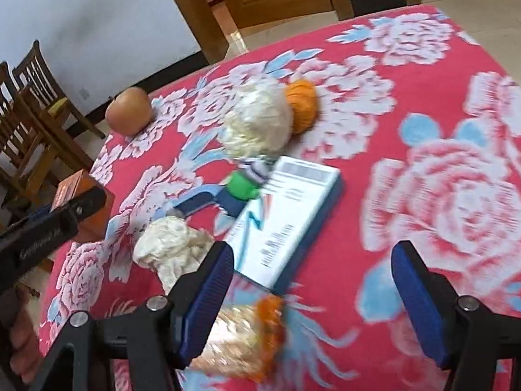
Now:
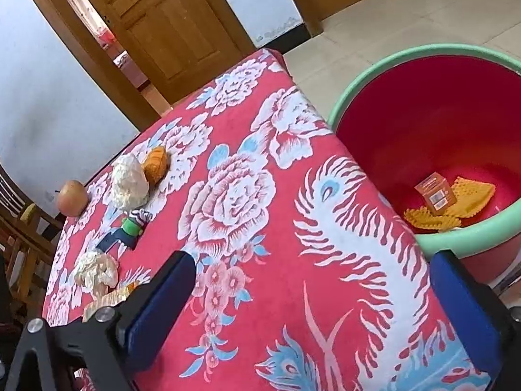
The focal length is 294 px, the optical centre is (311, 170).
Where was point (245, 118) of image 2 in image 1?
[450, 91]
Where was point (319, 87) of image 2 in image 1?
hidden
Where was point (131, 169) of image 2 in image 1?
[276, 106]
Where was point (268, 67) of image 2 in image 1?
[457, 33]
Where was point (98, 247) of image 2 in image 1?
[179, 208]
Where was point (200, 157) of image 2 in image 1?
[383, 120]
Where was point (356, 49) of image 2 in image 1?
hidden
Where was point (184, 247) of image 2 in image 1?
[382, 266]
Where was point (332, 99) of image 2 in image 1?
hidden
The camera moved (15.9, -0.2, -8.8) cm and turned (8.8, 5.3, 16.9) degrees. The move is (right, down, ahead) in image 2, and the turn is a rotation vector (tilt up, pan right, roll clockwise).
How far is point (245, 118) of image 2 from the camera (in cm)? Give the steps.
Match in image 1: (450, 91)
Lens distortion: too large to triangulate
Depth by eye: about 33.9 cm
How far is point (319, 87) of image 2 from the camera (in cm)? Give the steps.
Match in image 1: hidden, so can't triangulate
Depth by eye: about 138.2 cm
